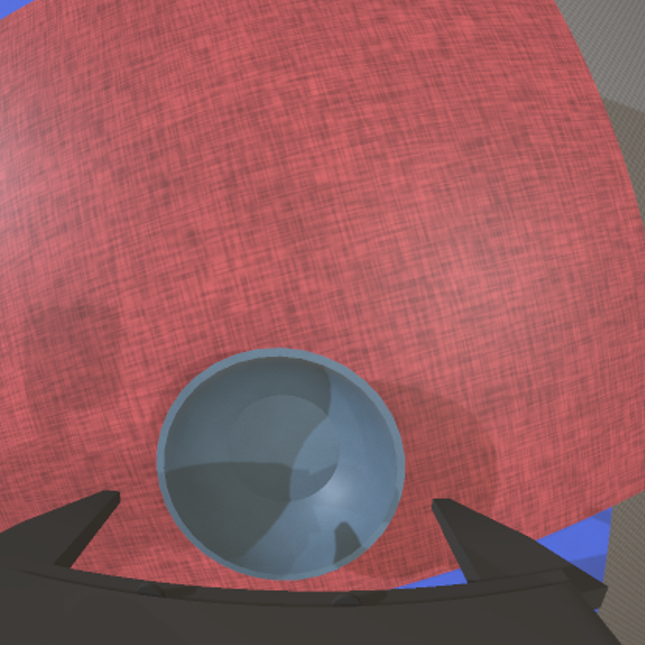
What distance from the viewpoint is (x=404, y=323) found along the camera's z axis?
0.190m

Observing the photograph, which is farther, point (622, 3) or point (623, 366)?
point (622, 3)

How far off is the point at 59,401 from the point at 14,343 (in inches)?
1.51

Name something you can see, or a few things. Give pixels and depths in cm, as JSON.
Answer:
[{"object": "bowl", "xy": [281, 463], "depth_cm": 18.6}]

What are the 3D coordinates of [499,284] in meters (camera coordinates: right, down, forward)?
(0.079, -0.018, 0.191)

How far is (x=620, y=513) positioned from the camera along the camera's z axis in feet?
3.077

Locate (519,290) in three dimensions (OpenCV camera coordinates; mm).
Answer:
(89, -16, 191)

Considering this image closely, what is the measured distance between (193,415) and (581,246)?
0.630 feet

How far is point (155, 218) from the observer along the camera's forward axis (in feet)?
0.611

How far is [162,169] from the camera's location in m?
0.186

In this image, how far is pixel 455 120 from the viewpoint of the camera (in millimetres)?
189

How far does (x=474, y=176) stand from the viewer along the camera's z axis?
0.621ft

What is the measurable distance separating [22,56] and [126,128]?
9.5 centimetres

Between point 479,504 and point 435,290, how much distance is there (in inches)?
4.04

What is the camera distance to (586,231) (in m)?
0.191

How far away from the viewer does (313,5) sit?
0.609 ft

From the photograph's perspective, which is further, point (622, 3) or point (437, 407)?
point (622, 3)
